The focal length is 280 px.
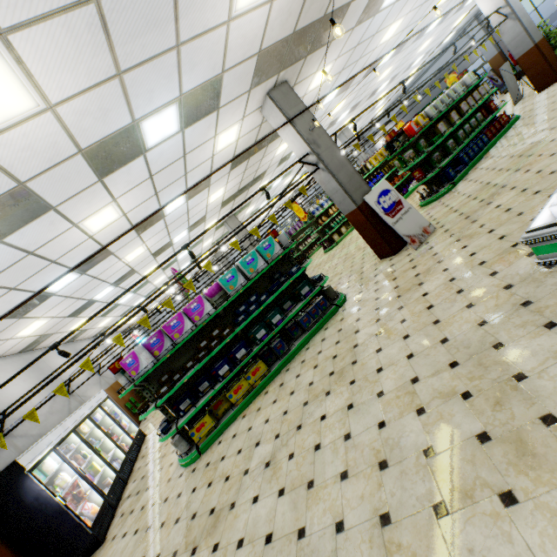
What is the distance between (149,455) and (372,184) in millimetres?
12365

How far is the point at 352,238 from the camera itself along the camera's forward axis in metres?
13.5

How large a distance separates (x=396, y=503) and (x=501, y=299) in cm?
246

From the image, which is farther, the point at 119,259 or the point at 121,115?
the point at 119,259

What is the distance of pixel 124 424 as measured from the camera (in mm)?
9727

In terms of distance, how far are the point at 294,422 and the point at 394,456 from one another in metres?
1.85

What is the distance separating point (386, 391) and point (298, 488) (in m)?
1.46

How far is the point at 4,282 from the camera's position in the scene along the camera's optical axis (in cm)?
536

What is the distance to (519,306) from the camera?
2.95 meters

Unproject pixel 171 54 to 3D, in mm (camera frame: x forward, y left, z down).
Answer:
(3736, 1442, -3007)

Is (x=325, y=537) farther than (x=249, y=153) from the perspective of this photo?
No

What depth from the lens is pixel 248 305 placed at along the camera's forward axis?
621 cm

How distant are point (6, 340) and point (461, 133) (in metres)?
14.7

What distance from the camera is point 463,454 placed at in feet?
7.06

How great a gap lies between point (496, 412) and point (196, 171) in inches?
297

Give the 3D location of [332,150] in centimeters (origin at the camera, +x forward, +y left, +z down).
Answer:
(686, -134, -314)

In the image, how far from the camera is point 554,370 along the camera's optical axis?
2.19m

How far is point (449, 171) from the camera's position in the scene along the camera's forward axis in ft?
27.6

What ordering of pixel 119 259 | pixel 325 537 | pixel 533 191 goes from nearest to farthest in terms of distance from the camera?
pixel 325 537 → pixel 533 191 → pixel 119 259

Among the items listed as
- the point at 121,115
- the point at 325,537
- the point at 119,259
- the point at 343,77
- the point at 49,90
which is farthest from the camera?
the point at 343,77

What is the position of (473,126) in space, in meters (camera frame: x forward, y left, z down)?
(8.95, -6.25, -4.88)

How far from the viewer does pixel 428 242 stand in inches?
244

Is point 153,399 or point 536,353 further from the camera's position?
point 153,399
